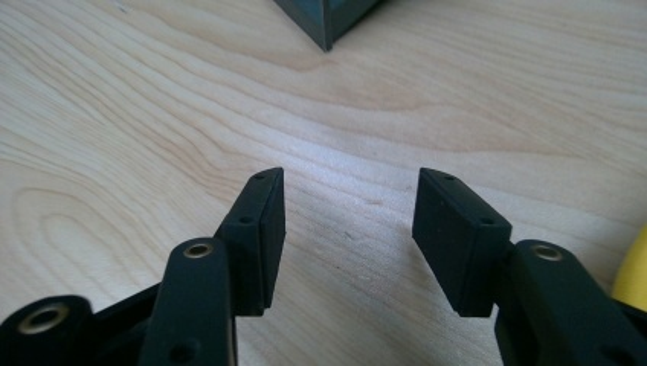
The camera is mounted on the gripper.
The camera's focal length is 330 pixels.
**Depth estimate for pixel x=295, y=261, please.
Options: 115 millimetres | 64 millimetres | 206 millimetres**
115 millimetres

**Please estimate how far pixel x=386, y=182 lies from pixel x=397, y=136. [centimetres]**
2.2 centimetres.

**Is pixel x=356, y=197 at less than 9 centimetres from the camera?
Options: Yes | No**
No

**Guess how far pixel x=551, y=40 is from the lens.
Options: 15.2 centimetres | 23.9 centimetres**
15.2 centimetres

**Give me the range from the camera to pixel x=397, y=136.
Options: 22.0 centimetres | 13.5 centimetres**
13.5 centimetres

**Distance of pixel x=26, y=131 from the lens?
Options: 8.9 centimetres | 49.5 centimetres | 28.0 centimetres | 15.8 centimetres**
15.8 centimetres

